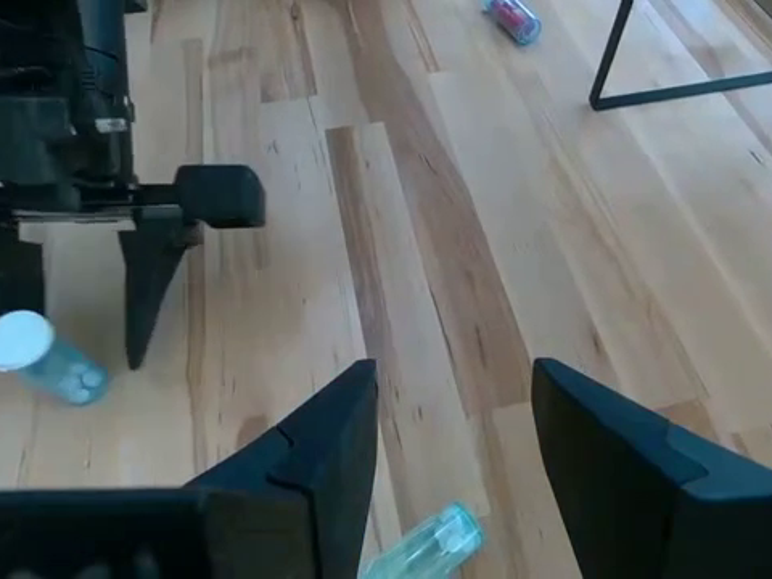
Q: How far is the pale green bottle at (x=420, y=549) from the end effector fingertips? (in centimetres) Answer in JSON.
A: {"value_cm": 15.0}
